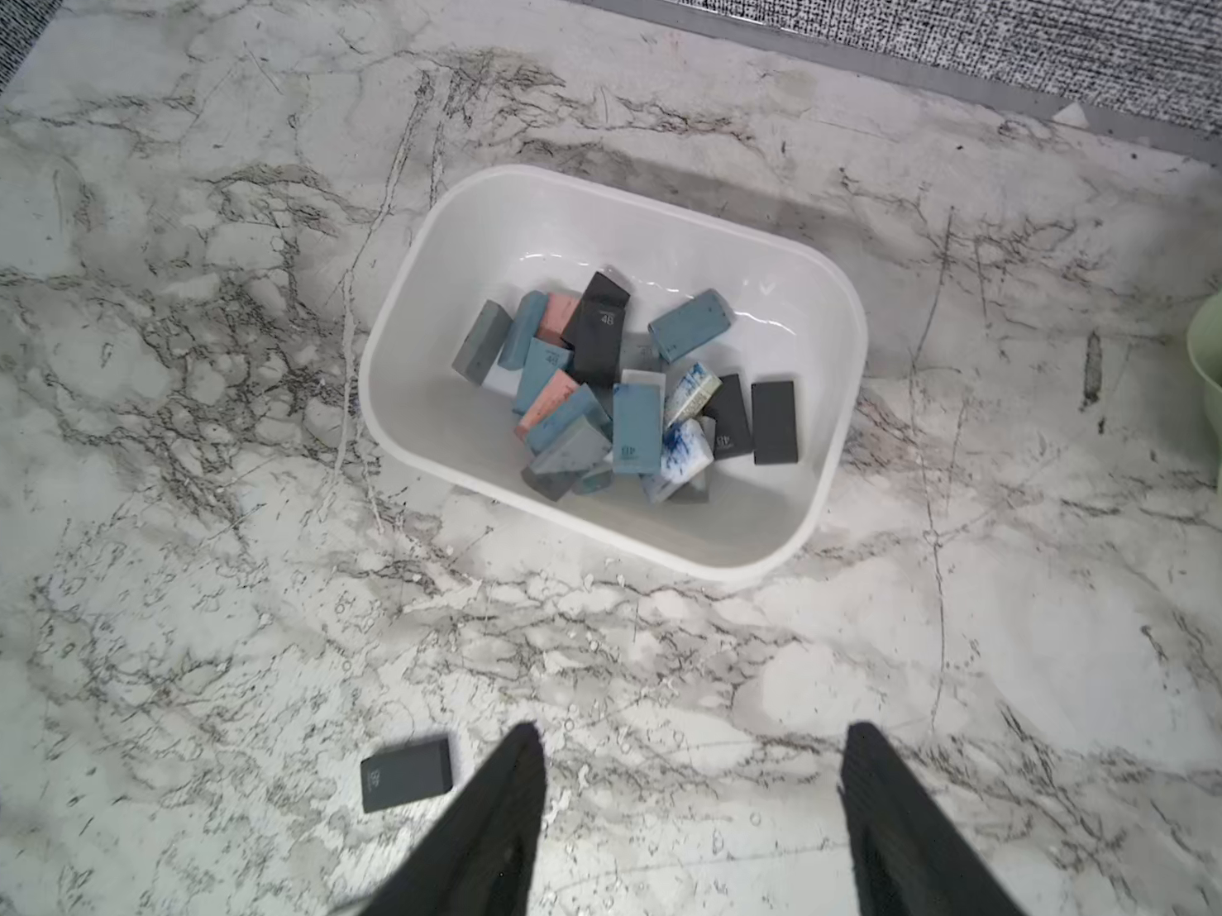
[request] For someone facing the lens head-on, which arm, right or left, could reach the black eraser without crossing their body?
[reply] Right
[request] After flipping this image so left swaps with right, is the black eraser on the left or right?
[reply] Right
